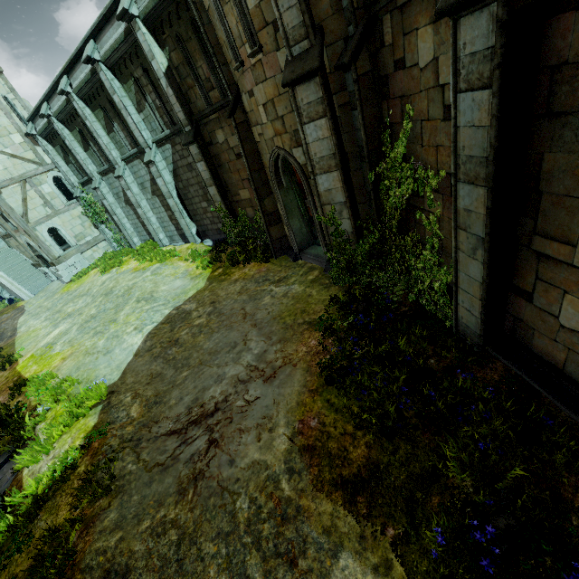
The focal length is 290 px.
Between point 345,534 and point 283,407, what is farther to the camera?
point 283,407

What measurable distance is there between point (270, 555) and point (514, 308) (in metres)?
5.33

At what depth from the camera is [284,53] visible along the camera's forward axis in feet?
22.3

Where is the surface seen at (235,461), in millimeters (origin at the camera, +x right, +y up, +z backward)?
(-1006, -3221, -5410)

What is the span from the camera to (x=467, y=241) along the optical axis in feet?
15.1

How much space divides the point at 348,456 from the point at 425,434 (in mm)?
1271

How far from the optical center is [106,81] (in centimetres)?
1345

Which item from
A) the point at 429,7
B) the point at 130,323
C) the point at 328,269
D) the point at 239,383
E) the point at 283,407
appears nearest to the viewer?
the point at 429,7

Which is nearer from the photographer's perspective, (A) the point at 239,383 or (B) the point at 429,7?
(B) the point at 429,7

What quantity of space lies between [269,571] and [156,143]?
1697cm

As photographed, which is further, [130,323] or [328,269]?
[130,323]

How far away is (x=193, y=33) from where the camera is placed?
34.3ft

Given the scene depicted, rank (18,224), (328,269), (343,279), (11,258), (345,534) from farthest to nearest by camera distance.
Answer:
(11,258) → (18,224) → (328,269) → (343,279) → (345,534)

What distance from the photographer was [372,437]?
472cm

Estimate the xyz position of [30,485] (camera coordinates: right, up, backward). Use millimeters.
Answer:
(-5470, -4133, -6109)

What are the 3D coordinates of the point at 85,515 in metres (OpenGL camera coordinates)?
(-3.72, -4.12, -5.29)

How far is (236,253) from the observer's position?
44.5 ft

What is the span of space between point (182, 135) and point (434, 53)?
12235 mm

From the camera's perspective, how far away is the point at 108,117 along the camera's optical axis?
1565cm

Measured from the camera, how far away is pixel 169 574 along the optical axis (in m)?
4.35

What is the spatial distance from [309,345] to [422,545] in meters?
4.15

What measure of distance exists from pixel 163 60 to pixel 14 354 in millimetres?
14568

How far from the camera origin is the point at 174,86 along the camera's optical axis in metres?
11.9
